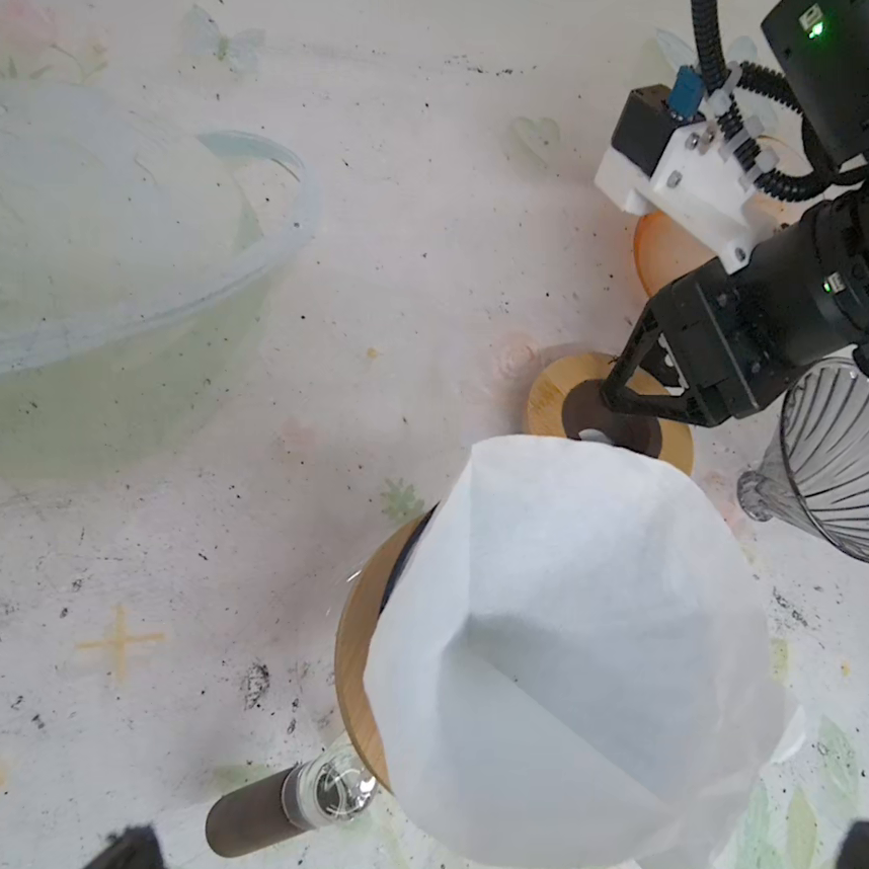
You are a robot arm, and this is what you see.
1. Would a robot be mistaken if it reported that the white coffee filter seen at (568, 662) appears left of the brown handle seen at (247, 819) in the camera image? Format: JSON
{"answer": "yes"}
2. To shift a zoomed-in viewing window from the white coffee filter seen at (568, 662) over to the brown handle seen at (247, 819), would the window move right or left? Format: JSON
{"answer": "left"}
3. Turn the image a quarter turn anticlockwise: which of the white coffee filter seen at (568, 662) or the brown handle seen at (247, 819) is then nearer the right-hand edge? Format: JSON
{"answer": "the brown handle"}
